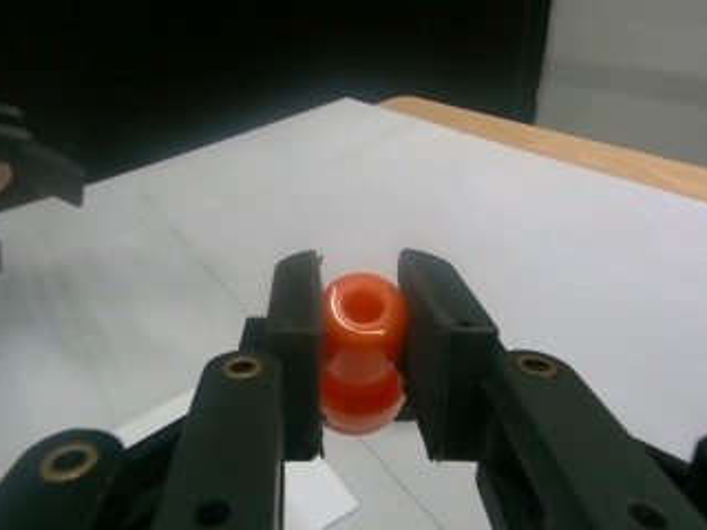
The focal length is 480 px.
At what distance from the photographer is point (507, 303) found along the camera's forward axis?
11.08 inches

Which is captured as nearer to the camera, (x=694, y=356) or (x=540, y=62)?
(x=694, y=356)

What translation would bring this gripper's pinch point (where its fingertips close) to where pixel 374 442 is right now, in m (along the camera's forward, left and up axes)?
(0.101, -0.009, -0.072)

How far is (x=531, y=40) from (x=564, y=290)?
4.984 ft

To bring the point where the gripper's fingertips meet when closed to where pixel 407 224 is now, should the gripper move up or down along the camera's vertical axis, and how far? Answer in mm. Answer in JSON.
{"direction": "up", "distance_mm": 37}

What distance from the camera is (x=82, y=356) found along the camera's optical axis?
27.3 cm

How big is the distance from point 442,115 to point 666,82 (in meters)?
1.232

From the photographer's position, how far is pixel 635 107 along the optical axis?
60.93 inches

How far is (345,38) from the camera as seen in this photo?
2.678ft

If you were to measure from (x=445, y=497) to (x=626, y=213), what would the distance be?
253mm

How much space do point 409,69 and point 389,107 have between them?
41.5cm

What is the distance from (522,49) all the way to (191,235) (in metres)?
1.127

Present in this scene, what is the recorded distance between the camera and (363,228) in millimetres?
363

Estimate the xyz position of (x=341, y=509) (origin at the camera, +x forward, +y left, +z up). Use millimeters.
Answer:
(190, 5, -97)

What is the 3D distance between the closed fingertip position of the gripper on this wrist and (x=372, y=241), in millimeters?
236

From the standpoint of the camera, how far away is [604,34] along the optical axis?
4.950 ft

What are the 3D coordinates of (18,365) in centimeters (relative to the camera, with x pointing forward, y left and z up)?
(27.1, 20.0, -6.0)

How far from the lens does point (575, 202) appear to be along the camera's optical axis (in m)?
0.367

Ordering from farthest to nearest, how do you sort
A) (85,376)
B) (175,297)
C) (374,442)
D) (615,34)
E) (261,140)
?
(615,34) > (261,140) > (175,297) > (85,376) > (374,442)

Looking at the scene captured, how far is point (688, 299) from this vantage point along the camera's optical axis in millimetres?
272

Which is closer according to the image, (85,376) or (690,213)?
(85,376)

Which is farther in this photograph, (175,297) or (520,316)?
(175,297)

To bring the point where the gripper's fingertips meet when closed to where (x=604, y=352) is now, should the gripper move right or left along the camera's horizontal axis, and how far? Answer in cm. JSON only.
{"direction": "right", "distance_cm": 12.3}

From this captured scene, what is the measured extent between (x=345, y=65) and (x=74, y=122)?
0.472 meters

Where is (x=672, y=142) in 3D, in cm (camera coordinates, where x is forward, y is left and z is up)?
(152.2, -96.4, 37.3)

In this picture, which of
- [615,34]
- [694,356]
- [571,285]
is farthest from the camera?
[615,34]

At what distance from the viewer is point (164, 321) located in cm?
29.4
